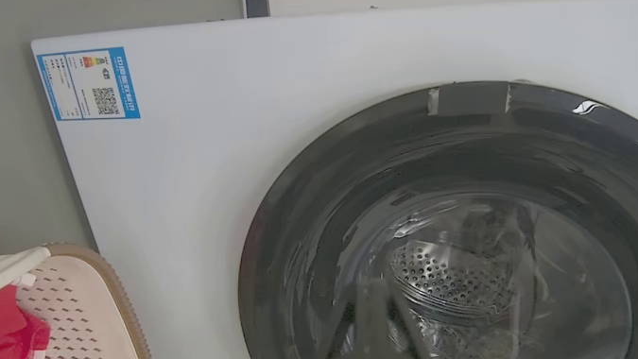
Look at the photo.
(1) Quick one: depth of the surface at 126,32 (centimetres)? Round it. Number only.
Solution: 48
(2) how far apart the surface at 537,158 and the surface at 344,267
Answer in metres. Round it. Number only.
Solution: 0.21
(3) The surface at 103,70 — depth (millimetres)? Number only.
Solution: 498
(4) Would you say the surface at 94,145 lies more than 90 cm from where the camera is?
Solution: no
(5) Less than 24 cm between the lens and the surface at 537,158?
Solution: no
